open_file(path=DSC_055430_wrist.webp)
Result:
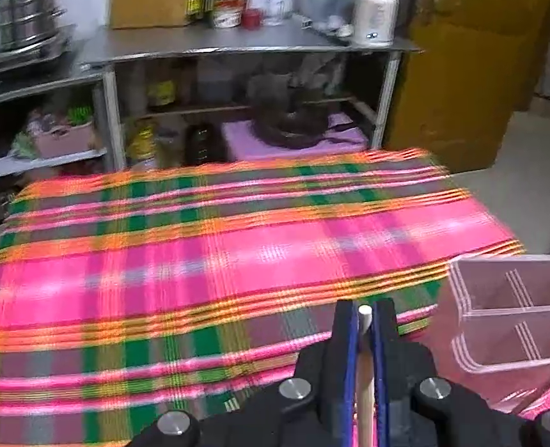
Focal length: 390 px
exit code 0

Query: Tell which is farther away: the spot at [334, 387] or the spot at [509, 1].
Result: spot at [509, 1]
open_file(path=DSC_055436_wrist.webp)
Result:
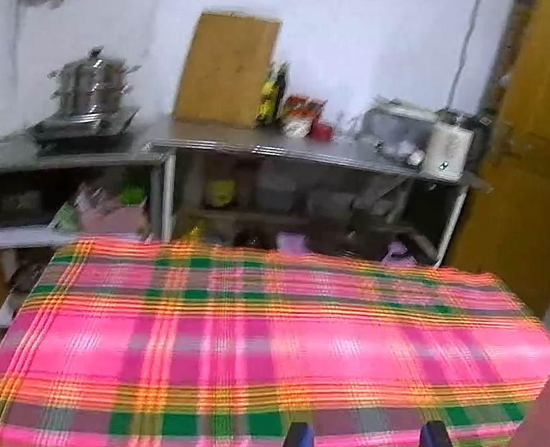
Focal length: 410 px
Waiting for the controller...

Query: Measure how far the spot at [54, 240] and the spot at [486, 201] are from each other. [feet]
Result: 5.2
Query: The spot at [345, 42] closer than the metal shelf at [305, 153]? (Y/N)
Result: N
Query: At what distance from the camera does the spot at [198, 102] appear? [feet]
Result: 4.9
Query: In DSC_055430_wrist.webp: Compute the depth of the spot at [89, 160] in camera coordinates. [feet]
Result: 4.0
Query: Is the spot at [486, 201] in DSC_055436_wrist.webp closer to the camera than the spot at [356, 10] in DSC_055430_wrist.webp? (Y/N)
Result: N
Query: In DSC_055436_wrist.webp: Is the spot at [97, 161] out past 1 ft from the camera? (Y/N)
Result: Y
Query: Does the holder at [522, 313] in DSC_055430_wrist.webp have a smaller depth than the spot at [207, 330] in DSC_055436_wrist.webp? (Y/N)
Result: Y
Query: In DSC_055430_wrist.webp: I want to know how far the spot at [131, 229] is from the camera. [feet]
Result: 1.7
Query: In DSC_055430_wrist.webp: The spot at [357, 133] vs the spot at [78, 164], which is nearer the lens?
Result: spot at [78, 164]
